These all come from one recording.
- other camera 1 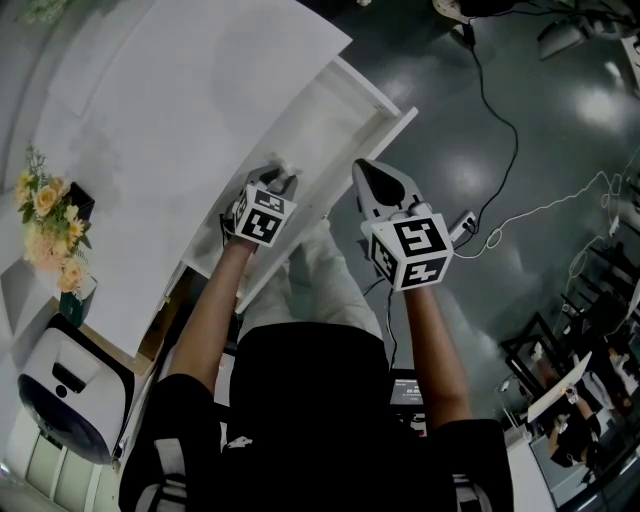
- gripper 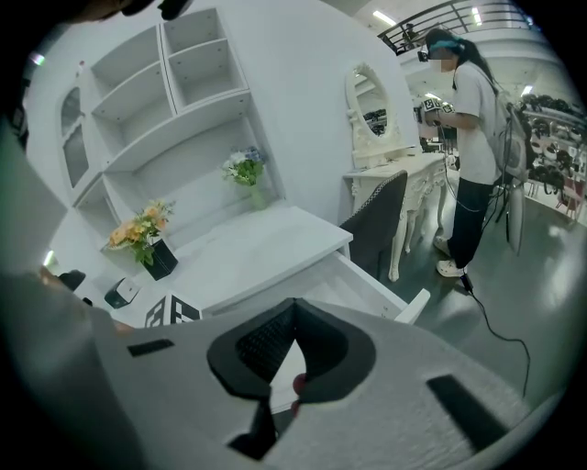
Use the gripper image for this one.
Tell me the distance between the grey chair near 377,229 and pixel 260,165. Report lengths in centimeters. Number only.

56.1

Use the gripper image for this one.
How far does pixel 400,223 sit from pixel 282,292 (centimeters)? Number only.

75.8

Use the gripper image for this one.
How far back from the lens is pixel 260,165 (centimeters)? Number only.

57.8

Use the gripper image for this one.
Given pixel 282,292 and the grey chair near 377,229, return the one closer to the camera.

pixel 282,292

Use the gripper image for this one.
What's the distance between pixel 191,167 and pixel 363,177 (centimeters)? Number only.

100.6

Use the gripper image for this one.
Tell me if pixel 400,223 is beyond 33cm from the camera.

Yes

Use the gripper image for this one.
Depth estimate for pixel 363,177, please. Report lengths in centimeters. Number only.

80.5

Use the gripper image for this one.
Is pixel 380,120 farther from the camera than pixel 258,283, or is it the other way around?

pixel 380,120

